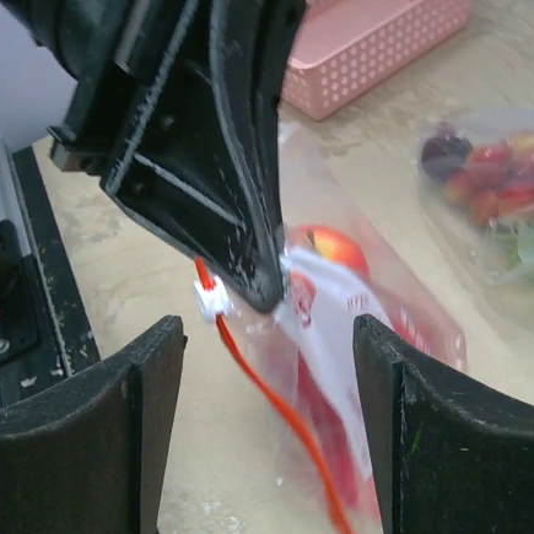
The forward distance from the fingertips along the gripper's pointing direction to the white label at <329, 295> is 1.0 in.
The off-center distance of the white label at <329, 295> from the gripper centerline is 0.9 in to the right.
